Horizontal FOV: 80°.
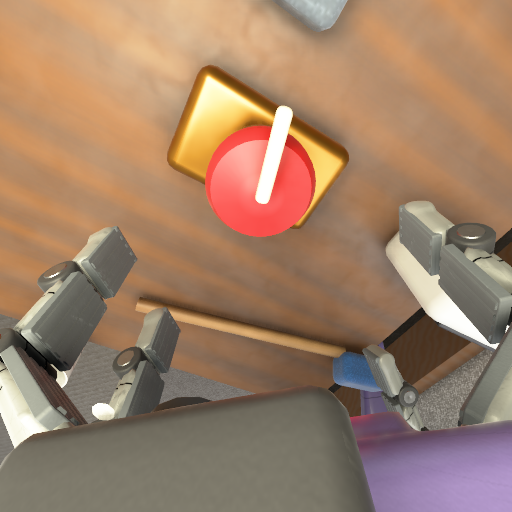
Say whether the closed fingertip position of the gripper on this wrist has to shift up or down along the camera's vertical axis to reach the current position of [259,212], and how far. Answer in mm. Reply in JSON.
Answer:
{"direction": "up", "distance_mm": 25}

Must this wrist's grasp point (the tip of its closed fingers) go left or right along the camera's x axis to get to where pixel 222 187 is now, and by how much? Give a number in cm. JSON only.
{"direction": "left", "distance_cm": 2.6}

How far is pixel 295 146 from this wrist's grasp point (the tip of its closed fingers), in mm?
65

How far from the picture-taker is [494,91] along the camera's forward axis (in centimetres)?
23.5

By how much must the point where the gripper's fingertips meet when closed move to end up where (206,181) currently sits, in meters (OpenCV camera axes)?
(-0.036, -0.044, 0.027)

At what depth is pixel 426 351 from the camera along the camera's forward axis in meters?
1.26

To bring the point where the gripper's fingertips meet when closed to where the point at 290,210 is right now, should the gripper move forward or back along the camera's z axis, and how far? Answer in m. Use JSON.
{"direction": "forward", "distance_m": 0.028}

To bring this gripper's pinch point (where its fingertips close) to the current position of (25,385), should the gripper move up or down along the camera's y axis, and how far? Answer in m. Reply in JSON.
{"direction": "down", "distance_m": 0.030}

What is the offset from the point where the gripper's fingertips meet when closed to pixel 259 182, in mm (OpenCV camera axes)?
(-5, -39, 8)

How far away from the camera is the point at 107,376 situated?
5.495 ft

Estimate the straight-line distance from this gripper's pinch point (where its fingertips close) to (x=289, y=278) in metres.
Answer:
0.18

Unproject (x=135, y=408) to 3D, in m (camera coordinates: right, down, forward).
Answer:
(-0.050, 0.063, 0.125)

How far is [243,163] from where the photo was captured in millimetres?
166

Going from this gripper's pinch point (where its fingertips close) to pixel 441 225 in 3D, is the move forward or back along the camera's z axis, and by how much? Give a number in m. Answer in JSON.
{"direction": "back", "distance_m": 0.037}

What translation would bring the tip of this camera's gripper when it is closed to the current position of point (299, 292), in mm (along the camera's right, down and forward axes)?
(43, 42, 189)

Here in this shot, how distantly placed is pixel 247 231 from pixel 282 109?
2.98 inches

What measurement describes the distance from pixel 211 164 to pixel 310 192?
0.06 m

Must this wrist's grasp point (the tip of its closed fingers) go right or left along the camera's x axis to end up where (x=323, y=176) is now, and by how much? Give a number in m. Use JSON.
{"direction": "right", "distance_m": 0.047}

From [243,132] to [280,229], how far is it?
61mm

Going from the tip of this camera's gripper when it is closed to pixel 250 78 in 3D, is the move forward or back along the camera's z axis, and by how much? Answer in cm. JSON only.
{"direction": "forward", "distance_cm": 7.3}
